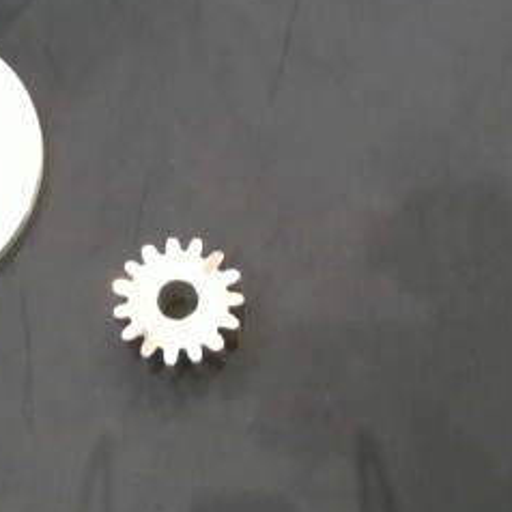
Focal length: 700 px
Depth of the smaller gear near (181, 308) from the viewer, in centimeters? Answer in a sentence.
From where the picture was taken, the smaller gear near (181, 308) is about 27.9cm away.
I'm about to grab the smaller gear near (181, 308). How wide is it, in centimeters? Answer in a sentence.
The smaller gear near (181, 308) measures 4.8cm across.
